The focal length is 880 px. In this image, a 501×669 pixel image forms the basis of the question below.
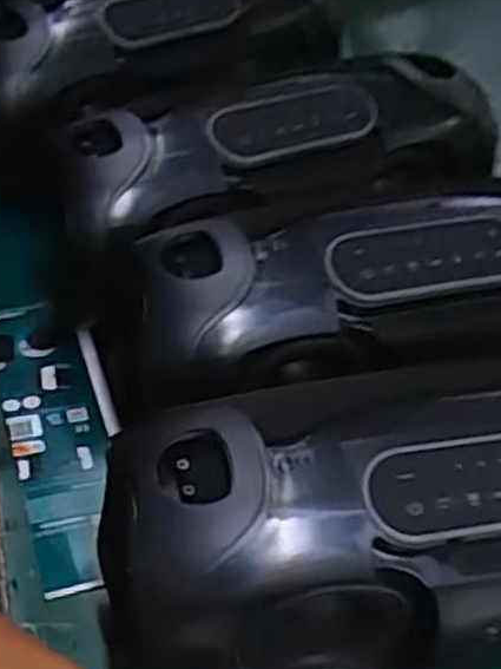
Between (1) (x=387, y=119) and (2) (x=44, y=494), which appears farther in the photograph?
(1) (x=387, y=119)

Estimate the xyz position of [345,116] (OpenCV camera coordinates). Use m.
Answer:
(0.055, -0.124, 0.544)

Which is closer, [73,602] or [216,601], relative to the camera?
[216,601]

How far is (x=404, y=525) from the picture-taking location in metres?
0.33

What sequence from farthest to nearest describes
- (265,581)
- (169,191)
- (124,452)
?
(169,191) → (124,452) → (265,581)

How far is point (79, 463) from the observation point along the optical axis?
1.619 ft

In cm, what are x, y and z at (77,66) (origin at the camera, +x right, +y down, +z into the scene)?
(-12.0, -18.1, 63.5)

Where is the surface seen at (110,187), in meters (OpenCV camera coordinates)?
(-0.082, -0.084, 0.527)

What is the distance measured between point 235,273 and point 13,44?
297 millimetres

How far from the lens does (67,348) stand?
0.55 meters

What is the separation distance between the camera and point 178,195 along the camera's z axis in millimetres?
511

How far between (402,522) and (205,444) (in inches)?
3.24

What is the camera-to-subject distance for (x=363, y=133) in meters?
0.55

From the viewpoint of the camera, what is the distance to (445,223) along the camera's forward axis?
458 millimetres

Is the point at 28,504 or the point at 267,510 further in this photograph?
the point at 28,504

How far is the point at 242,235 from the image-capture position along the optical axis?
0.45 meters

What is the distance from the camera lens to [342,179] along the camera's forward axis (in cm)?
55.0

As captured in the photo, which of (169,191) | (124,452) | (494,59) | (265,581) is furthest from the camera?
(494,59)

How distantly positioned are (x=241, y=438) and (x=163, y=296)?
117 millimetres

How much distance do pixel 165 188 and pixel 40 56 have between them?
20.4cm

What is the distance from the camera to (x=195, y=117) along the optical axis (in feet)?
1.77

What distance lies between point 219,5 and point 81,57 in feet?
0.38

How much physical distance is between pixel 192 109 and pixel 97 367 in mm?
166
